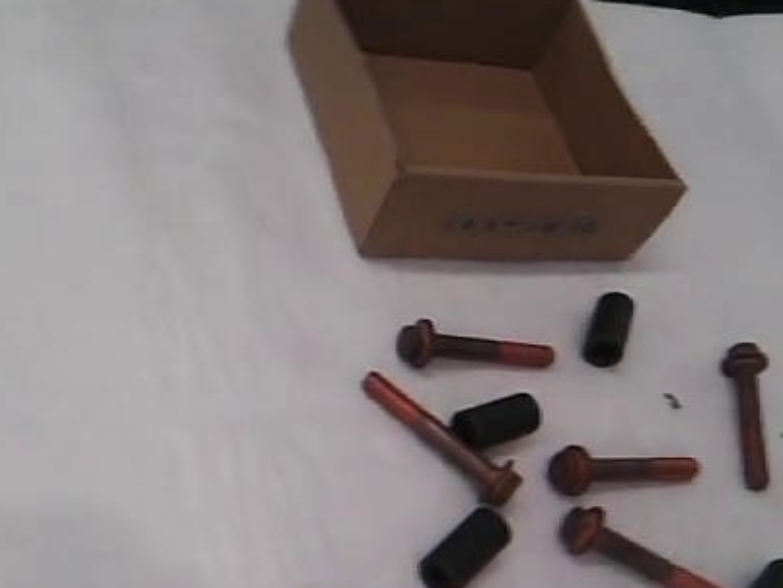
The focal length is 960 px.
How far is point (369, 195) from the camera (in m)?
0.39
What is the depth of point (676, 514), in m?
0.39
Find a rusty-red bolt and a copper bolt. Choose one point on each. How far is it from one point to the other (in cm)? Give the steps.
Rusty-red bolt: at (571, 470), depth ≈ 36.8 cm
Copper bolt: at (493, 479), depth ≈ 35.3 cm
Difference in the image plane ≈ 3.2 cm
Depth difference = 36.8 - 35.3 = 1.5 cm
Distance = √(difference in the image plane² + depth difference²) = √(3.2² + 1.5²) = 3.5 cm
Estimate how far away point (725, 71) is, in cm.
57.6
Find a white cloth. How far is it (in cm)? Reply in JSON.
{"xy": [61, 320], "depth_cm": 33.8}
